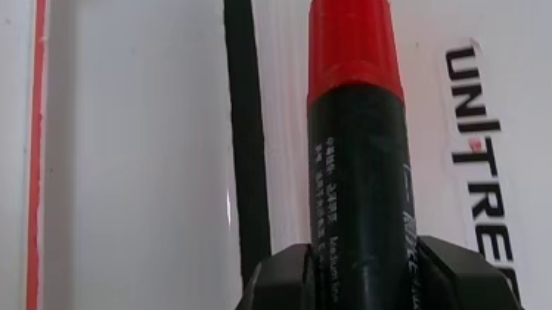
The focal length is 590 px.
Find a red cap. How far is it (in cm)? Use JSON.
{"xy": [352, 19], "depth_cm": 11.7}
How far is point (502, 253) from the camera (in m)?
0.108
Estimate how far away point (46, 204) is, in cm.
12.4
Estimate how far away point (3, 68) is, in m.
0.129
